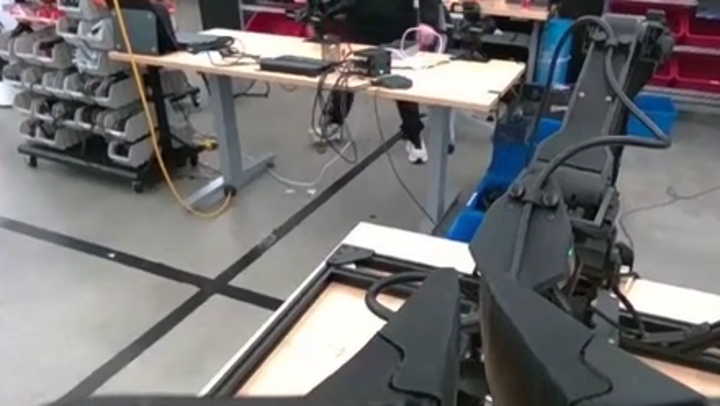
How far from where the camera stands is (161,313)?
2144 millimetres

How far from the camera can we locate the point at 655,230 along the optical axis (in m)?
2.53

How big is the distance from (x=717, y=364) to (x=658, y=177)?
9.337ft

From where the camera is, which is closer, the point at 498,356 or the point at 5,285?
the point at 498,356

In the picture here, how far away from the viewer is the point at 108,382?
183.2 cm

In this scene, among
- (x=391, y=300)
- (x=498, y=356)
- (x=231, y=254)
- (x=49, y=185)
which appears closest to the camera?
(x=498, y=356)

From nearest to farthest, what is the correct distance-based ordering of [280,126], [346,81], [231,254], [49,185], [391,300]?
1. [391,300]
2. [346,81]
3. [231,254]
4. [49,185]
5. [280,126]

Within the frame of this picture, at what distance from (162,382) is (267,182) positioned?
1539 millimetres

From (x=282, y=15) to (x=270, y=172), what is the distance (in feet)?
8.47

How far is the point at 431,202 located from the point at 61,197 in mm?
1985

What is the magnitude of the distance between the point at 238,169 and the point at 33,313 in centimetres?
126.4

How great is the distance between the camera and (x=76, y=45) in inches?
108.94

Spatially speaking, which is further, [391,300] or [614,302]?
[391,300]

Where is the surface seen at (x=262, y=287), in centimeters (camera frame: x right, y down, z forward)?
(-39.8, 35.2, 227.4)

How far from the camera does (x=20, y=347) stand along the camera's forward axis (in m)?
2.00

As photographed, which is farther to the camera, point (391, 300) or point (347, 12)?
point (347, 12)

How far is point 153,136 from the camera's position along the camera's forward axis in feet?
9.58

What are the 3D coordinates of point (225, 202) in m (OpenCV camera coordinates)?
(-0.720, -0.004, 2.979)

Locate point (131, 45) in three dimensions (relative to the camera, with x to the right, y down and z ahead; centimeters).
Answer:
(-103.2, -72.2, 255.0)

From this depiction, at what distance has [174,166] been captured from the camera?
10.646ft

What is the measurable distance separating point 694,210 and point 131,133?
9.980 ft

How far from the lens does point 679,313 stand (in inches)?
28.40

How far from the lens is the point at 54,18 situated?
9.341 ft
